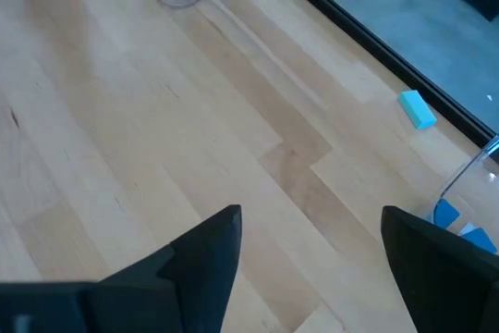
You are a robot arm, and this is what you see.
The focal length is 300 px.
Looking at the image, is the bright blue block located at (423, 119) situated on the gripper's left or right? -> Right
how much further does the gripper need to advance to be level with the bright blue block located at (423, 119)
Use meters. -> 0.333 m
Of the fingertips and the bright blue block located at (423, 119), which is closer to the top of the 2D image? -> The bright blue block located at (423, 119)
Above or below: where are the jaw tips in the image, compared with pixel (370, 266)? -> Above
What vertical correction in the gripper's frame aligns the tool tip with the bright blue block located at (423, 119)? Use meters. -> Down: 0.032 m
